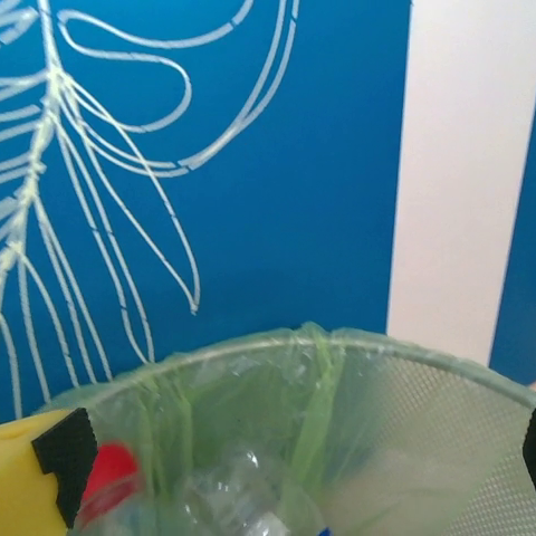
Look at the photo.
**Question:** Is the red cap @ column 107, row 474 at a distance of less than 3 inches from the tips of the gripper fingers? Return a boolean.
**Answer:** False

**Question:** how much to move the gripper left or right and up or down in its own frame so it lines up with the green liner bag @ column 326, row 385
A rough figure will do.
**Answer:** Move 1 inch to the right and 4 inches down.

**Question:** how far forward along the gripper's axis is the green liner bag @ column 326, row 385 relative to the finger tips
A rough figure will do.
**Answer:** 5 inches in the pointing direction.

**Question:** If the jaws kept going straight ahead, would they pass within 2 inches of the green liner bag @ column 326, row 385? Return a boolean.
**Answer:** False

